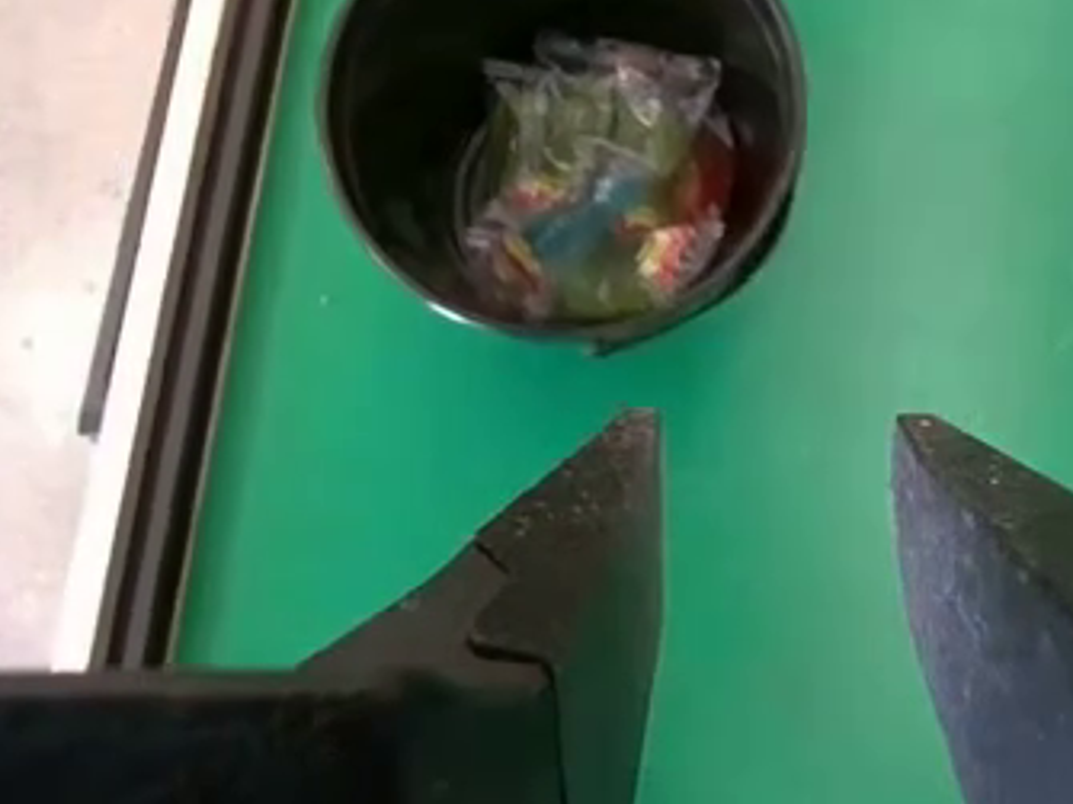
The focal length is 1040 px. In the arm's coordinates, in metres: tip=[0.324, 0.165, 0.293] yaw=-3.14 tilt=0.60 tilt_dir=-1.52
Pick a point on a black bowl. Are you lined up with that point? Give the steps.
Black bowl: at (562, 104)
Where the gripper would land if it went straight down: (746, 517)
Error right in the picture ~ -0.068 m
Error up in the picture ~ 0.150 m
Picture right, in the arm's axes = (cos(yaw), sin(yaw)) = (cos(-3.14), sin(-3.14)) = (-1.000, -0.002)
Picture up, in the arm's axes = (-sin(yaw), cos(yaw)) = (0.002, -1.000)
Move = error right * picture right + error up * picture up = -0.068 * (-1.000, -0.002) + 0.150 * (0.002, -1.000) = (0.068, -0.150) m
Target = tip + move = (0.324, 0.165) + (0.068, -0.150) = (0.392, 0.015) m
Distance to move = sqrt(0.068**2 + (-0.150)**2) = 0.165 m
Lined up (within 0.02 m)? 0.165 >= 0.02, so no
